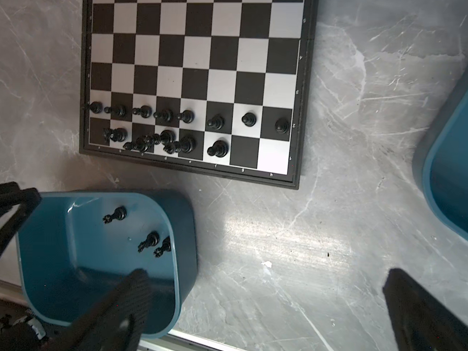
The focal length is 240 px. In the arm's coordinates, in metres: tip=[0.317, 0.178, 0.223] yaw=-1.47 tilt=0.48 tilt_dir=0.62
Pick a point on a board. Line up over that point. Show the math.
Board: at (199, 31)
Going straight down, the gripper lands at: (306, 176)
Error right in the image ≈ -0.128 m
Error up in the image ≈ 0.166 m
Image right, in the arm's axes = (cos(yaw), sin(yaw)) = (cos(-1.47), sin(-1.47)) = (0.101, -0.995)
Image up, in the arm's axes = (-sin(yaw), cos(yaw)) = (0.995, 0.101)
Move = error right * image right + error up * image up = -0.128 * (0.101, -0.995) + 0.166 * (0.995, 0.101) = (0.152, 0.144) m
Goal = tip + move = (0.317, 0.178) + (0.152, 0.144) = (0.469, 0.322) m
Distance to move = sqrt(0.152^2 + 0.144^2) = 0.209 m
Lined up before moving (within 0.02 m)? 0.209 >= 0.02, so no
